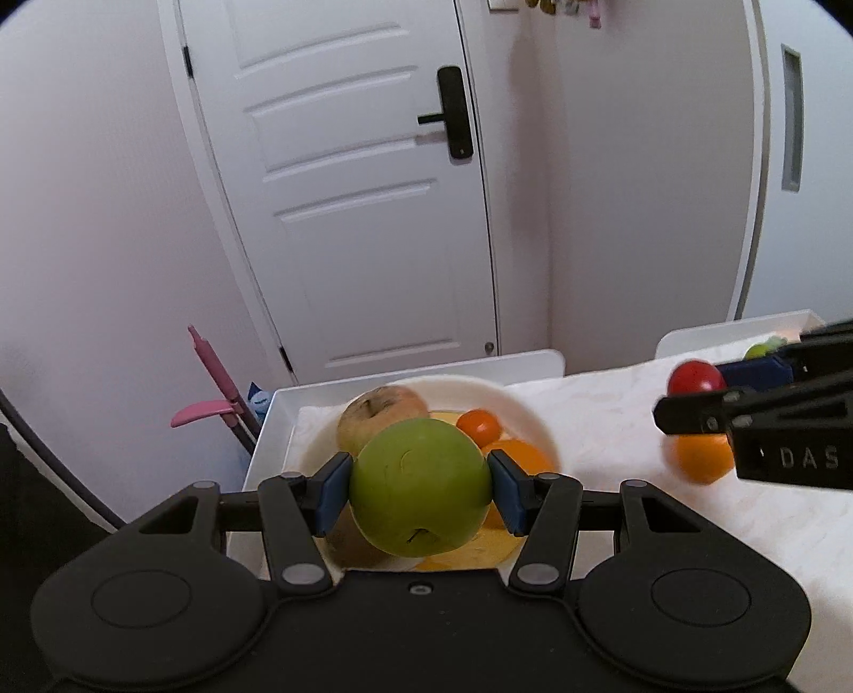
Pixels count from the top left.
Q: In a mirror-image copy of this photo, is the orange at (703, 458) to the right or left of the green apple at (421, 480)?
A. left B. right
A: A
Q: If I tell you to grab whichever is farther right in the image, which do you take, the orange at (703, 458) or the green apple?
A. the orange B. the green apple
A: A
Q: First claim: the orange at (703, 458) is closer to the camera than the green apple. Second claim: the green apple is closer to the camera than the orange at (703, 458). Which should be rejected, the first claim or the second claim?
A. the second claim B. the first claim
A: B
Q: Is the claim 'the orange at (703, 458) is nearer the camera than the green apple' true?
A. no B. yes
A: A
